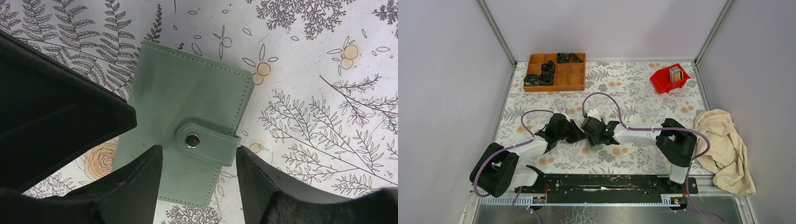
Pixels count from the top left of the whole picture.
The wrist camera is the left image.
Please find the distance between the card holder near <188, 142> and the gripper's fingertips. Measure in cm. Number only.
1

